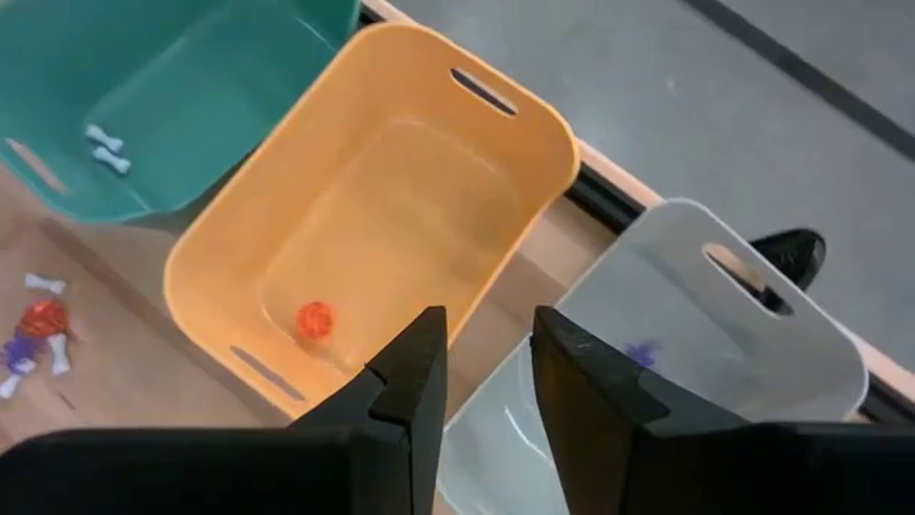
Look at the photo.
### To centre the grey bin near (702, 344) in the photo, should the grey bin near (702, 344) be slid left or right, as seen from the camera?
left

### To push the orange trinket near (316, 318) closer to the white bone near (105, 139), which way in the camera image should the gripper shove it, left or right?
left

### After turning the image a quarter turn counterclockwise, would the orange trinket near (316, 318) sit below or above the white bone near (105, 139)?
above

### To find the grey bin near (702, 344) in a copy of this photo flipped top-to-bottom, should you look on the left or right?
right

